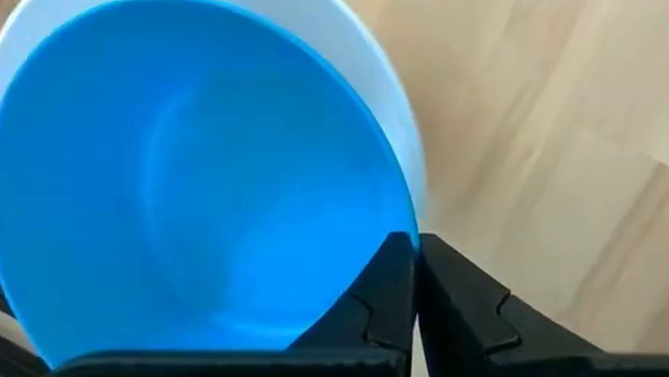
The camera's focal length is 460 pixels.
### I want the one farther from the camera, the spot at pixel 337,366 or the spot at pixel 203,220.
spot at pixel 203,220

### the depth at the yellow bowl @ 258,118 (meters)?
Not in view

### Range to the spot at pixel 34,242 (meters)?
0.129

